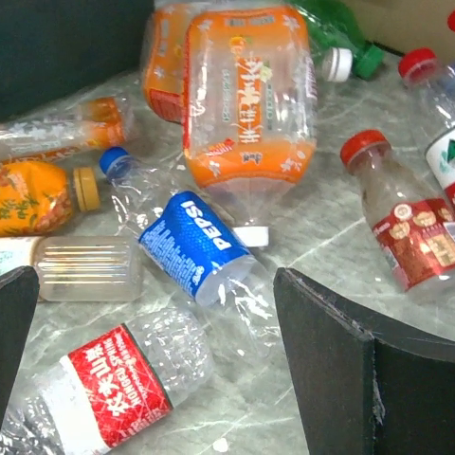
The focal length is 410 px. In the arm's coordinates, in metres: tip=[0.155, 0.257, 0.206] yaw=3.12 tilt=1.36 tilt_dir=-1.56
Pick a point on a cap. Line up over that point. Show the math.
Cap: at (84, 177)
Where the gripper would land: (193, 355)
Offset right in the image ≈ -0.092 m
Offset up in the image ≈ 0.153 m
Image right, in the arm's axes = (cos(yaw), sin(yaw)) = (cos(3.12), sin(3.12)) = (-1.000, 0.022)
Image up, in the arm's axes = (-sin(yaw), cos(yaw)) = (-0.022, -1.000)
Move = offset right × image right + offset up × image up = -0.092 × (-1.000, 0.022) + 0.153 × (-0.022, -1.000) = (0.089, -0.155) m
Goal = tip + move = (0.155, 0.257) + (0.089, -0.155) = (0.244, 0.102) m
Length of the move = √(0.089² + (-0.155)²) = 0.179 m
Already lined up (within 0.02 m)? 0.179 ≥ 0.02, so no
